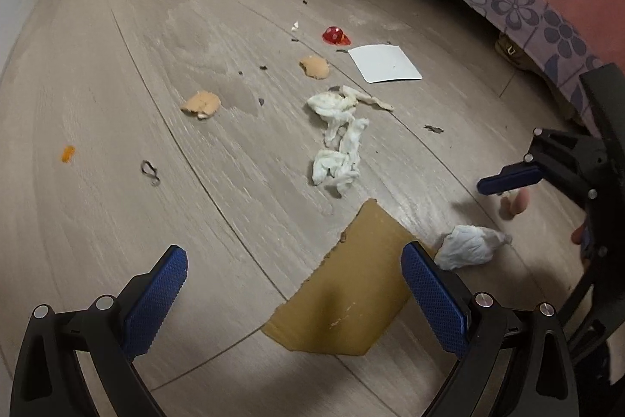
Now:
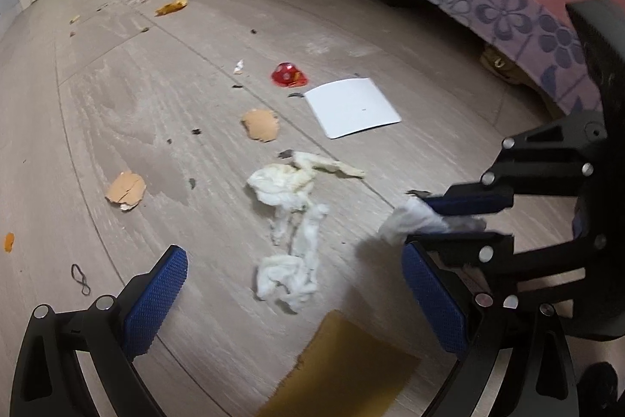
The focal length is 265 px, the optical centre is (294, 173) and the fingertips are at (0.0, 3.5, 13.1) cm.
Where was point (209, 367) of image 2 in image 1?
[265, 240]
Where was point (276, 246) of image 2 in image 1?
[327, 148]
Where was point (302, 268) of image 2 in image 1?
[347, 162]
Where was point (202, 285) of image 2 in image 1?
[267, 174]
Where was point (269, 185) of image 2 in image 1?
[324, 104]
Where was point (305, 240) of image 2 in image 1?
[350, 142]
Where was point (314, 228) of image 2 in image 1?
[357, 135]
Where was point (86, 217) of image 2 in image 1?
[160, 125]
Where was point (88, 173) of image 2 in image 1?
[162, 93]
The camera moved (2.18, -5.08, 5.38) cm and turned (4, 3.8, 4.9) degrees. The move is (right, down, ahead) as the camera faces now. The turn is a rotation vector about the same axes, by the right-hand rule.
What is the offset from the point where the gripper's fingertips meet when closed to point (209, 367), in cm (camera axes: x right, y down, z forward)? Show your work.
Same point in image 1: (265, 240)
Lens distortion: too large to triangulate
Depth ≈ 11.4 cm
Right of the camera ≈ -4.8 cm
Down from the camera ≈ 11.0 cm
Offset = (right, down, depth) − fingertips = (-4.8, 11.0, 11.4) − (0.0, 3.5, 13.1) = (-4.8, 7.5, -1.7) cm
If I closed now, would that point be between the fingertips? no
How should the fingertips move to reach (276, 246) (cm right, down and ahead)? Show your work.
Same point in image 1: (327, 148)
Lens distortion: small
Without the rotation = (327, 148) rotated by (-4, -3.8, -4.9) degrees = (308, 165)
Shift in y = 165 − 246 = -81 px
Pixels from centre = 165 − 173 = -8 px
Depth = (focal length × move down − pixels from centre × move ahead) ÷ shift = (265 × (-5.08) − (-8) × 5.38) ÷ (-81) = (-1346.2 − (-43.04)) ÷ (-81) = -1303.16 ÷ (-81) = 16.1 cm
Right of the camera = (x − centre x) × depth ÷ focal length = (276 − 294) × 16.1 ÷ 265 = -1.1 cm
Down from the camera = (y − centre y) × depth ÷ focal length = (246 − 173) × 16.1 ÷ 265 = 4.4 cm
Offset = (right, down, depth) − fingertips = (-1.1, 4.4, 16.1) − (0.0, 3.5, 13.1) = (-1.1, 0.9, 3.0) cm
If I closed now, would that point be between the fingertips? no
